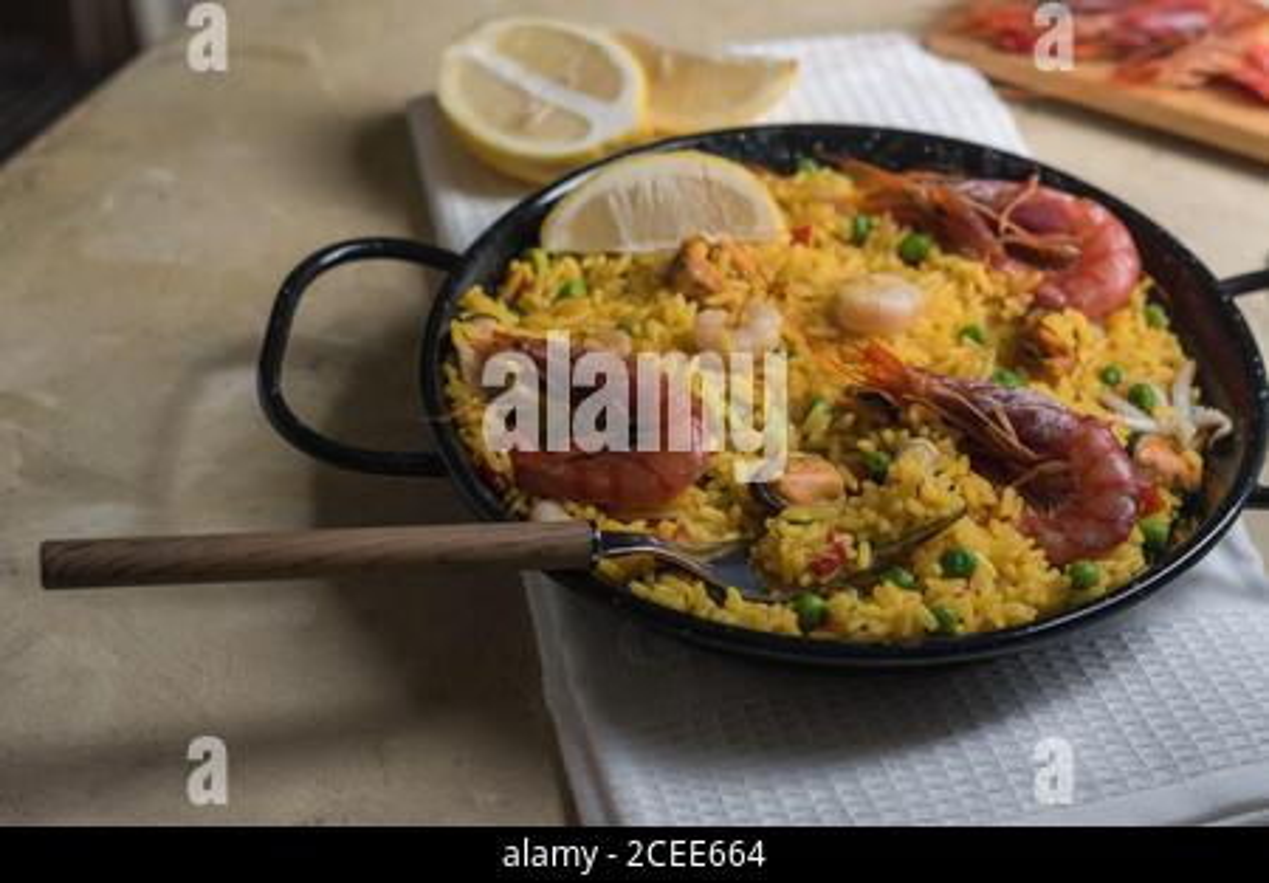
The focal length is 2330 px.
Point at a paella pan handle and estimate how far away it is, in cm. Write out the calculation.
Location: (283, 339)
Edge pixels: (331, 464), (348, 241)
Size in pixels = √((348 − 331)² + (464 − 241)²) = 224 px
True size ≈ 5.7 cm
Distance from the camera = focal length × true size ÷ size in pixels = 2330 × 5.7 ÷ 224 = 59.3 cm
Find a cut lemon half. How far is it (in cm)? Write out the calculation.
Location: (664, 204)
Edge pixels: (542, 224), (771, 196)
Size in pixels = √((771 − 542)² + (224 − 196)²) = 231 px
True size ≈ 6.5 cm
Distance from the camera = focal length × true size ÷ size in pixels = 2330 × 6.5 ÷ 231 = 65.6 cm
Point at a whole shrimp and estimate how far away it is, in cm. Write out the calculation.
Location: (1016, 232)
Edge pixels: (844, 167), (1137, 277)
Size in pixels = √((1137 − 844)² + (277 − 167)²) = 313 px
True size ≈ 8.9 cm
Distance from the camera = focal length × true size ÷ size in pixels = 2330 × 8.9 ÷ 313 = 66.3 cm
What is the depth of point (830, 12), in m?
0.844
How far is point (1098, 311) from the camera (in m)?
0.641
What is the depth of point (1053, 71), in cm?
78.5
